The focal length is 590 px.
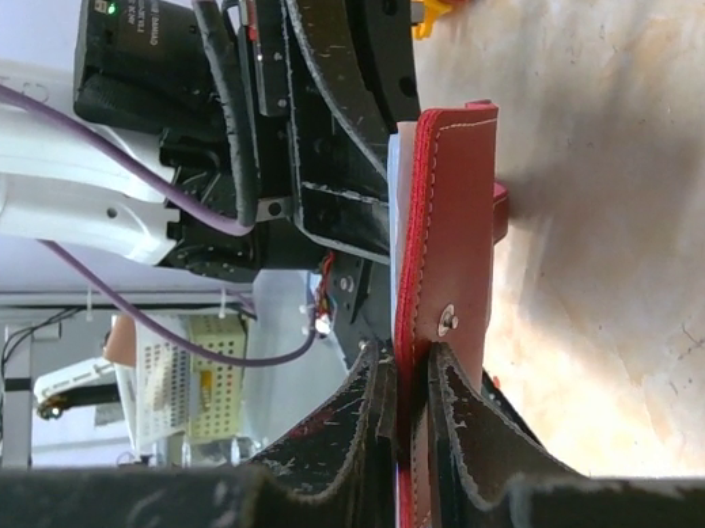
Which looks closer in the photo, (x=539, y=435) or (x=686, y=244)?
(x=686, y=244)

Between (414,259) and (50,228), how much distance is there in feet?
1.214

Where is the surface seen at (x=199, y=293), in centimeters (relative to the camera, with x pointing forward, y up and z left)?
(91.6, -4.5, 22.6)

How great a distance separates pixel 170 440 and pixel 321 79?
0.973 meters

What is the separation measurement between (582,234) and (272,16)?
0.499 feet

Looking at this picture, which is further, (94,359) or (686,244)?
(94,359)

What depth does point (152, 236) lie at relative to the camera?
1.475 feet

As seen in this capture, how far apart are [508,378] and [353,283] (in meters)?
0.210

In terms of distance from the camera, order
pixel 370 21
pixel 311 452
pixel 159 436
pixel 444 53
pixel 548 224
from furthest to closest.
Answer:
pixel 159 436 → pixel 444 53 → pixel 548 224 → pixel 370 21 → pixel 311 452

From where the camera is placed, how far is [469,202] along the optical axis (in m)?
0.130

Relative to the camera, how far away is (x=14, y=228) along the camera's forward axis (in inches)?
16.41

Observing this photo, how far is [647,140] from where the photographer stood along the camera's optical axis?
0.683 ft

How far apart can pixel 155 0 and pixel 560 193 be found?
209 mm

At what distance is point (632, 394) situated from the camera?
21.4 centimetres

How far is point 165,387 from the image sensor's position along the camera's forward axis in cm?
96.1

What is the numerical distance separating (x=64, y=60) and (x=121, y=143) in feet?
1.480

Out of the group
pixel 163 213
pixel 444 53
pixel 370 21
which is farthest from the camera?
pixel 163 213

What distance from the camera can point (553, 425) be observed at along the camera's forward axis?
0.259 meters

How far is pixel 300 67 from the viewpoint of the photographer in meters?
0.234

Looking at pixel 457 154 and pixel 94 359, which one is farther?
pixel 94 359

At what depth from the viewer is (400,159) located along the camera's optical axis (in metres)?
0.124

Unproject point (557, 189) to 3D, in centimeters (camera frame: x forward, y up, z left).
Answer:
(25.7, 3.4, -9.3)

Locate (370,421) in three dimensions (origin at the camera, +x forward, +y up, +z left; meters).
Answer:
(0.092, -0.025, -0.003)
